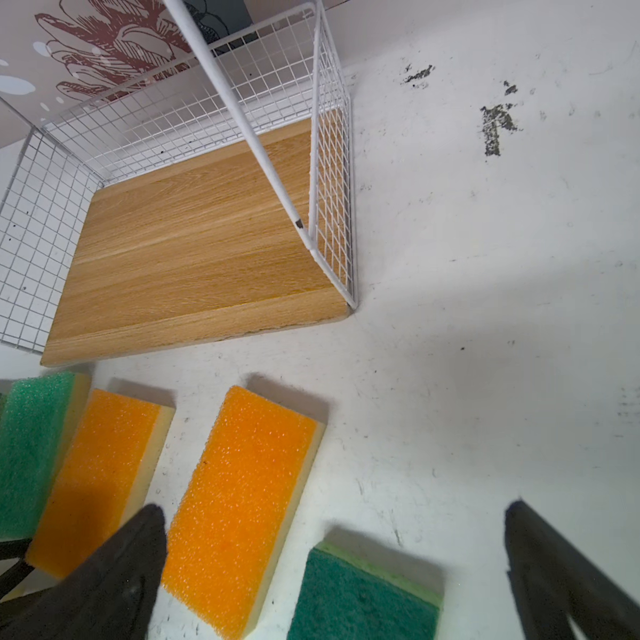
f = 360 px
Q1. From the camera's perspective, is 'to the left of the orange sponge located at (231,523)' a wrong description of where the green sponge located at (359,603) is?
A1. Yes.

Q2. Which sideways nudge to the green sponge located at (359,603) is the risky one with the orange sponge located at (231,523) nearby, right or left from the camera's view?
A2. Left.

